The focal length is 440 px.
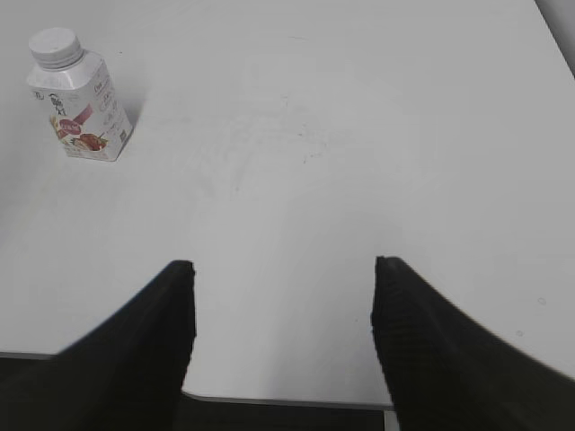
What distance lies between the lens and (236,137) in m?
0.48

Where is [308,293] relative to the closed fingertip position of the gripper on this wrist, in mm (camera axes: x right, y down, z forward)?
(17, 53, 249)

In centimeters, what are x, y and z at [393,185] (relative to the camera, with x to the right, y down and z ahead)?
(10.3, -1.4, 43.6)

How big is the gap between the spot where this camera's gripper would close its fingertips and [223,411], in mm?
247

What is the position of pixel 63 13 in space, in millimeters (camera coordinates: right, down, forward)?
(-318, -261, 625)

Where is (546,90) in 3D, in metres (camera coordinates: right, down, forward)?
(0.298, -0.126, 0.515)

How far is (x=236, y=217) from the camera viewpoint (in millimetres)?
416

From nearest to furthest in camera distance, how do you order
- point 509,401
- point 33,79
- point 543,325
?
point 509,401
point 543,325
point 33,79

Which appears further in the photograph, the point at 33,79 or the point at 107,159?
the point at 107,159

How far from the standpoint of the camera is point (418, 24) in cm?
59.8

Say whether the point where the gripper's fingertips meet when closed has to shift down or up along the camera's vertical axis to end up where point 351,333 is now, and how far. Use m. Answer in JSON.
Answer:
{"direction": "down", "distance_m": 0.081}

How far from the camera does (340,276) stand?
0.38m

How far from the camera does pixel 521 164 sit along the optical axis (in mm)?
450

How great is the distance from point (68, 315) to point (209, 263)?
0.12m

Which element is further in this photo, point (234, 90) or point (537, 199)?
point (234, 90)

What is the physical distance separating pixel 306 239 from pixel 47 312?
0.735ft

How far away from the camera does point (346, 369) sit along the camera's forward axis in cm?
33.3

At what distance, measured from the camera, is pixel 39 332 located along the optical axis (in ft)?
1.16

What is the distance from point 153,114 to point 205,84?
7.4cm

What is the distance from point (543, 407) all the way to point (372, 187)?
1.249 ft

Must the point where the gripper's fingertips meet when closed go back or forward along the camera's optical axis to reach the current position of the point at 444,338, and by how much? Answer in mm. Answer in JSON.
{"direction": "back", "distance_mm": 40}

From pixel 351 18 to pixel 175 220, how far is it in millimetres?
383

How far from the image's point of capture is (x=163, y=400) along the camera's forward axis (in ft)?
0.31

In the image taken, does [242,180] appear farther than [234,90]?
No

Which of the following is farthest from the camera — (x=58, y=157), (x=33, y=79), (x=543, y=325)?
(x=58, y=157)

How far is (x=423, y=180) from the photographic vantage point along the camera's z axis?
44.0 centimetres

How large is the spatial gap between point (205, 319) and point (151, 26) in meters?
0.43
